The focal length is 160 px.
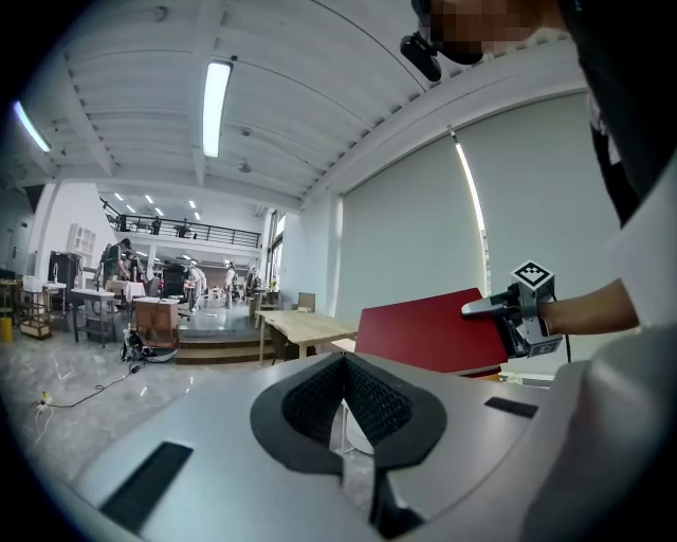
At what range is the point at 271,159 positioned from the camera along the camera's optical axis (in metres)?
1.944

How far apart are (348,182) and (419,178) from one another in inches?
42.68

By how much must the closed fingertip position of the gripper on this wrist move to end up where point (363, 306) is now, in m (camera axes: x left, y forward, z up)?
(-0.270, 1.818, -0.368)

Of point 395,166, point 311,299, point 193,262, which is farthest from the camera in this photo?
point 193,262

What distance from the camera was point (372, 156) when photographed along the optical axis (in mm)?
1668

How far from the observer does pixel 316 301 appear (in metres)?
2.401

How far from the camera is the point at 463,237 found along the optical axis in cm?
106.9

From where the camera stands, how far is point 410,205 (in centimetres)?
147.1

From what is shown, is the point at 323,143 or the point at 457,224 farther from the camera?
the point at 323,143

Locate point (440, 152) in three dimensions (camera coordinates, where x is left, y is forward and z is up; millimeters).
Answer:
(-957, 1178, 1146)

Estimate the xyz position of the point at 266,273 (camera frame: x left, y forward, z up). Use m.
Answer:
(2.131, 4.327, -0.042)

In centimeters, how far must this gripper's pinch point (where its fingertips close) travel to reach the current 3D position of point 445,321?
25.9

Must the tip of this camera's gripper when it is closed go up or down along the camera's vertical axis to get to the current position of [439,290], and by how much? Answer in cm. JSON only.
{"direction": "down", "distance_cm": 10.2}

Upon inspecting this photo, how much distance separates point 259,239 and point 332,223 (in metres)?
3.422

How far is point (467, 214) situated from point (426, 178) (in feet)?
1.817

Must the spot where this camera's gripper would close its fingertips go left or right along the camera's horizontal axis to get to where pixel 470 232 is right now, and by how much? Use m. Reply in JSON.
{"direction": "right", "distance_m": 0.998}

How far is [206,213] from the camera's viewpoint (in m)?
3.699

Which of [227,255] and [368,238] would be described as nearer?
[368,238]

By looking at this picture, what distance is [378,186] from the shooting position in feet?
6.016

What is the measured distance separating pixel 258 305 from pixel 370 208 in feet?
8.869

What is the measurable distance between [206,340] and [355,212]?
295.1cm

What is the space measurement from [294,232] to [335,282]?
183.7 cm

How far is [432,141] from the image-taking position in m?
1.219

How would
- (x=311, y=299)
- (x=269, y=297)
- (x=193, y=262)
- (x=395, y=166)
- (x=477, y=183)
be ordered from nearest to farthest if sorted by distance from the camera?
(x=477, y=183) < (x=395, y=166) < (x=311, y=299) < (x=269, y=297) < (x=193, y=262)

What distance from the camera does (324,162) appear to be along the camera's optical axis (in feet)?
6.856

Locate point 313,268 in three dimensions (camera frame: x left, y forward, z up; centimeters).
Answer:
(43.7, 255.8, 6.1)
